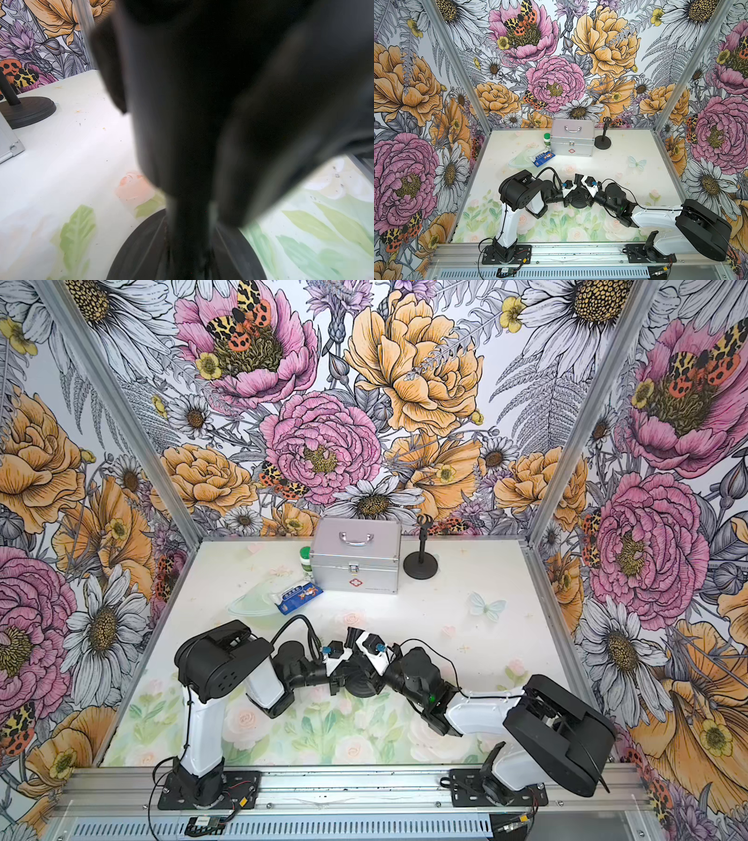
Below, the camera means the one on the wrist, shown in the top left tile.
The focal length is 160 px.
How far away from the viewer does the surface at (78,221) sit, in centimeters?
15.7 centimeters

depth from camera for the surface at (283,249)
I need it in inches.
5.4 inches

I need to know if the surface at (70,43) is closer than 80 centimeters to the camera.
yep

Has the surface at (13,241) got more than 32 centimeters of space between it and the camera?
nope

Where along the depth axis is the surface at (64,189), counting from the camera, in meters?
0.185 meters

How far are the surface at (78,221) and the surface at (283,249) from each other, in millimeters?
191 millimeters

